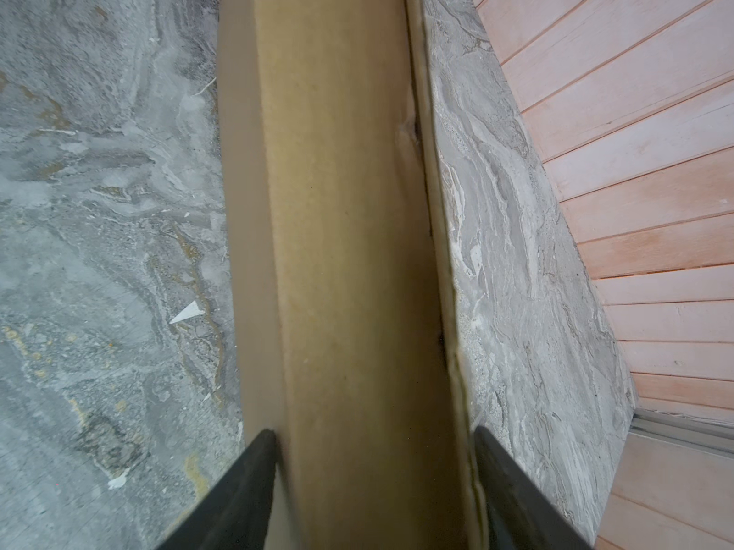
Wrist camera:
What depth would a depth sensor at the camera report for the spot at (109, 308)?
18.6 cm, roughly.
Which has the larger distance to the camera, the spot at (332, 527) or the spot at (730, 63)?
My answer is the spot at (730, 63).
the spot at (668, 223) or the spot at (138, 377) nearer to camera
The closer one is the spot at (138, 377).
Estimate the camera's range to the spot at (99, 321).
Roughly 18.3 cm.
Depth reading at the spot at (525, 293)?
Around 40.4 cm.
